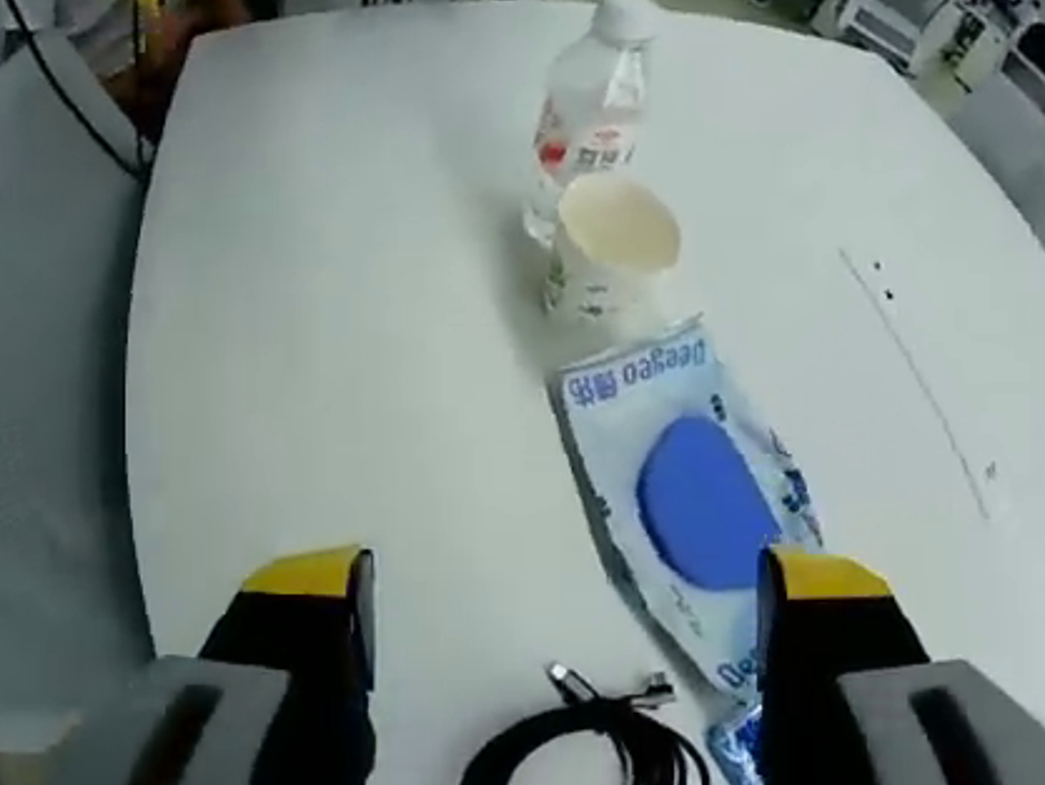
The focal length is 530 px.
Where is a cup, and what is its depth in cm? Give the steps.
Pixel: (617, 239)
Endpoints: (550, 257), (677, 257)
Apparent span = 677 − 550 = 127 px
True span ≈ 6.9 cm
Depth = focal length × true span / apparent span = 530 × 6.9 / 127 = 28.8 cm
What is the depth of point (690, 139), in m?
0.477
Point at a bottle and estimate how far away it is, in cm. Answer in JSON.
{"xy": [595, 106], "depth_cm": 26.6}
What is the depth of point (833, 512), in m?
0.294
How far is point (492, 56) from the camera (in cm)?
49.3
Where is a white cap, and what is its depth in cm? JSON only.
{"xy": [630, 18], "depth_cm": 23.1}
